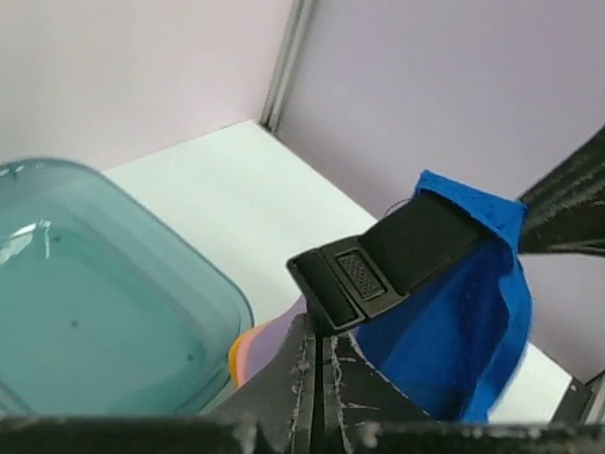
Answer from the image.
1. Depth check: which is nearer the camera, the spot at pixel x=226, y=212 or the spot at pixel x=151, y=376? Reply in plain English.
The spot at pixel x=151, y=376 is in front.
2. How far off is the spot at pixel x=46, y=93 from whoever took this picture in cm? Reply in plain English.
Roughly 62.2 centimetres.
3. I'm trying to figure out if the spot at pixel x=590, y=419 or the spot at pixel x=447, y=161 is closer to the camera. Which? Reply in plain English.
The spot at pixel x=590, y=419, it seems.
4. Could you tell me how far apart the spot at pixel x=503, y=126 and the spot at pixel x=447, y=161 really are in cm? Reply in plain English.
About 10.3 centimetres apart.
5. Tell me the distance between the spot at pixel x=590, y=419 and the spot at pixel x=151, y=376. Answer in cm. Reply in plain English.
approx 58.7 centimetres
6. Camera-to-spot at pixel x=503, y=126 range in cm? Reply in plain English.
Its depth is about 75.3 centimetres.
